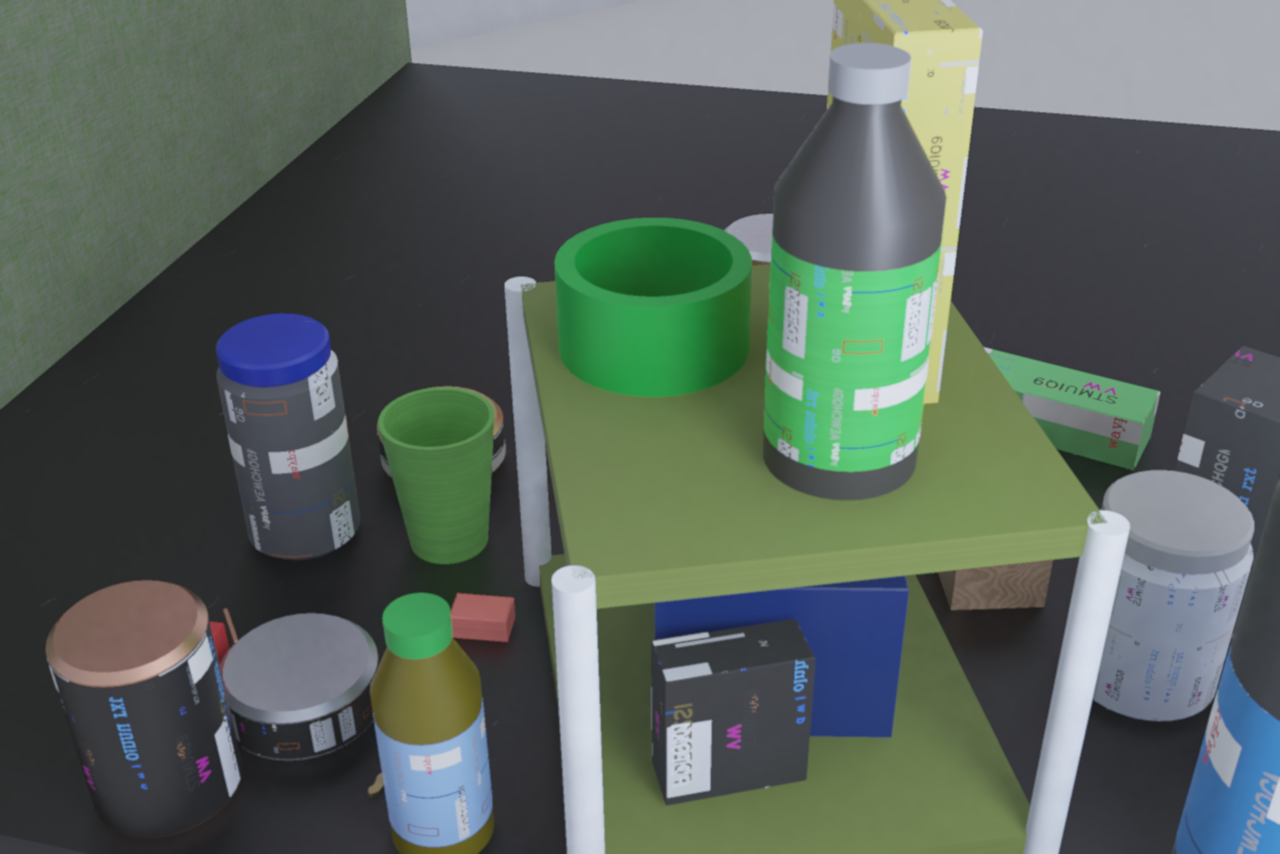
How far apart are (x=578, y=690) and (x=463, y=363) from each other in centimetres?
55.1

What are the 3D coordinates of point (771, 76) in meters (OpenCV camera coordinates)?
(0.322, -0.858, 3.508)

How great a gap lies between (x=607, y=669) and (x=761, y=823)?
5.26 inches

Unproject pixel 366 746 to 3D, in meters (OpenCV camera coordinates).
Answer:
(-0.145, 0.170, 0.762)

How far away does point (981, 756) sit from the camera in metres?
0.730

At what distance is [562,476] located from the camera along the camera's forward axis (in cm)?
61.8

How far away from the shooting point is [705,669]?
0.666m

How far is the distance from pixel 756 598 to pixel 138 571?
41.7 centimetres

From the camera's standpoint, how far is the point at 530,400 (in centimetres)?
80.0

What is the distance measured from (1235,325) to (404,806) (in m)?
0.784

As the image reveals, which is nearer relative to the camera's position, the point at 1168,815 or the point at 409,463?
the point at 1168,815

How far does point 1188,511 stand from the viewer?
735mm

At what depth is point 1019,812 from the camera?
2.292 feet

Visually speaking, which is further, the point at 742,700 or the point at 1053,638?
the point at 1053,638

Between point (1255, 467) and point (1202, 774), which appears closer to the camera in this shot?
point (1202, 774)

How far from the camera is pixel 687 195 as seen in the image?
1355 millimetres

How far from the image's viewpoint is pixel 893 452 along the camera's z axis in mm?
594

